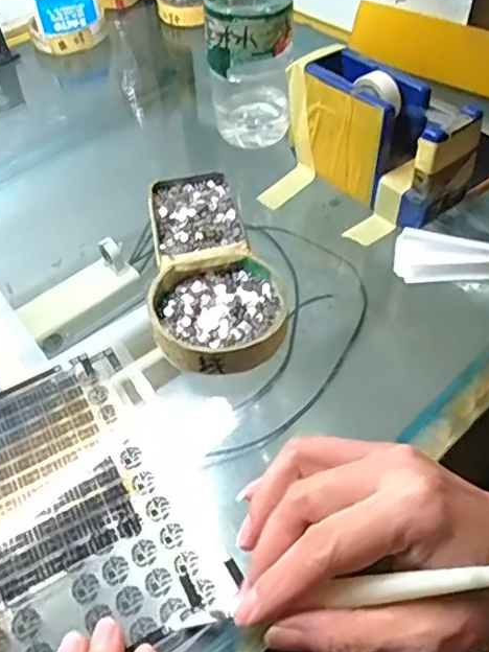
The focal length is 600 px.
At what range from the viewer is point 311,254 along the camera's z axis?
0.643 metres

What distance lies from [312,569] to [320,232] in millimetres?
460

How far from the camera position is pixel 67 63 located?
0.640 metres

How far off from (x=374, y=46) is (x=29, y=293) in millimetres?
431

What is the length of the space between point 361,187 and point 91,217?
1.262 feet

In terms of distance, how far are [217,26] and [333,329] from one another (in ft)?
0.968

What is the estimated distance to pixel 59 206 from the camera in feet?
2.403

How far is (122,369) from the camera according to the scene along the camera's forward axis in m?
0.343

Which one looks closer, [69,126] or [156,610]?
[156,610]

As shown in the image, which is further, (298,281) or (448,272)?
(298,281)

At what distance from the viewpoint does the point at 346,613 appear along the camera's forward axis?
0.238m

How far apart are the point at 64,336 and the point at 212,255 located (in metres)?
0.254

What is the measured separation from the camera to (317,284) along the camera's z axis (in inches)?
24.53

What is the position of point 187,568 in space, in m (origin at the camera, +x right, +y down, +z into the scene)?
(-0.026, 0.109, 0.281)

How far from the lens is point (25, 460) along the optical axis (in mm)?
310

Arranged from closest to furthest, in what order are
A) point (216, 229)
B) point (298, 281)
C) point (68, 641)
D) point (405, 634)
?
1. point (405, 634)
2. point (68, 641)
3. point (216, 229)
4. point (298, 281)

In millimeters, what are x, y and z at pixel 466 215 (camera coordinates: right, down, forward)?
(241, -121, 658)

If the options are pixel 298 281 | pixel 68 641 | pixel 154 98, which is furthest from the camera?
pixel 154 98

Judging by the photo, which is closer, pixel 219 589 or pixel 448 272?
pixel 219 589

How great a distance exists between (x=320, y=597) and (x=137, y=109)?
2.433ft

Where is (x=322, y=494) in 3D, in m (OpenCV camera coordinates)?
(0.032, 0.068, 0.255)

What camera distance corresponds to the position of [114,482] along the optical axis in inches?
11.86

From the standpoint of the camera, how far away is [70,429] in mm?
319
